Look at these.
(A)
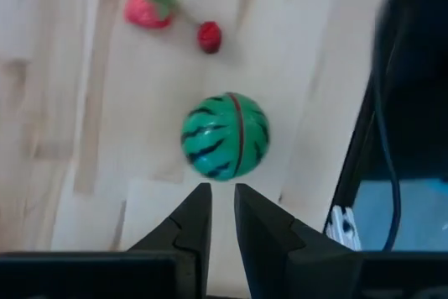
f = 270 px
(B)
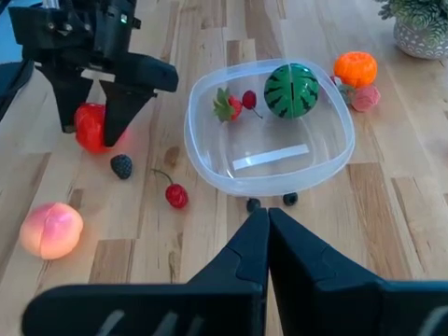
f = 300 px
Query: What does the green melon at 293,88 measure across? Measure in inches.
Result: Approximately 2.4 inches.
